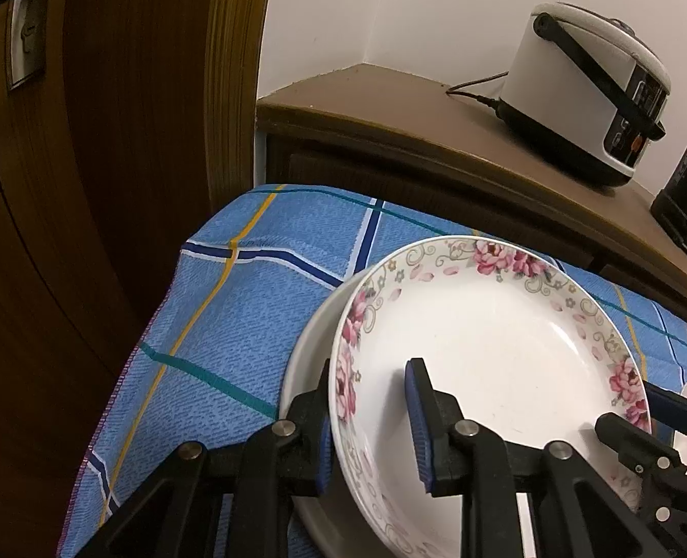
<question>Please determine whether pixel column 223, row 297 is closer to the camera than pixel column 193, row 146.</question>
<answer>Yes.</answer>
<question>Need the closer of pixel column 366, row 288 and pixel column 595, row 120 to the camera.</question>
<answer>pixel column 366, row 288</answer>
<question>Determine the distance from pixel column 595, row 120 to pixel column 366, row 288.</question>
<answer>Approximately 0.309 metres.</answer>
